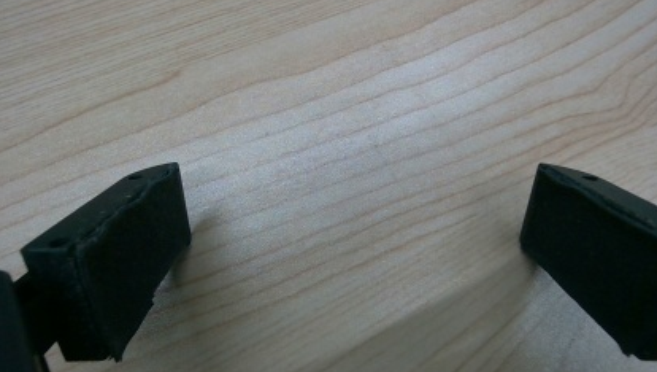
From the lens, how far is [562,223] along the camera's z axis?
0.074 metres

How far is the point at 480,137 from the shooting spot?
0.356ft

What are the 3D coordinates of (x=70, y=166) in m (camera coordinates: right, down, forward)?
(-0.079, -0.006, 0.106)

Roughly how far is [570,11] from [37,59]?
19.5cm

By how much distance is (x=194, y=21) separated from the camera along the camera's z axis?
0.419ft

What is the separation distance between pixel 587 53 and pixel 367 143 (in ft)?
0.289

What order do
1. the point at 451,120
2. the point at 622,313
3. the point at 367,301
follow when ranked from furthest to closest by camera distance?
the point at 451,120
the point at 367,301
the point at 622,313

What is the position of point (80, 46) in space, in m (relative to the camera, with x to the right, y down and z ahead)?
(-0.089, -0.050, 0.123)

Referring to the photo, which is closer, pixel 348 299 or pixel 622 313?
pixel 622 313

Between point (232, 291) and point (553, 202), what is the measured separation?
3.18 inches

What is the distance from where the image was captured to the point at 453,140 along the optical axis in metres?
0.108

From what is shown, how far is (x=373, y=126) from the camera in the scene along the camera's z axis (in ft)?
0.362

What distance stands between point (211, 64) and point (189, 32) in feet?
0.058

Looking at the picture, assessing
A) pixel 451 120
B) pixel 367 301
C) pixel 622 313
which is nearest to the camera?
pixel 622 313

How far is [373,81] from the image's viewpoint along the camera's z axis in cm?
11.7

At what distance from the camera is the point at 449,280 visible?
92 millimetres

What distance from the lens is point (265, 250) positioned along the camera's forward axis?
0.314ft

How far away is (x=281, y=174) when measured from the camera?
10.4 cm

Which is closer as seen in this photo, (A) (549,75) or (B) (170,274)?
(B) (170,274)

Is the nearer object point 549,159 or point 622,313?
point 622,313

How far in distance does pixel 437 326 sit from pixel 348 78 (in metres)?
0.081

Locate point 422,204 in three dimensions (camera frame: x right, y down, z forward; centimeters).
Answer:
(2.8, 0.5, 10.0)

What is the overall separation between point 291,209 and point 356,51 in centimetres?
6.2
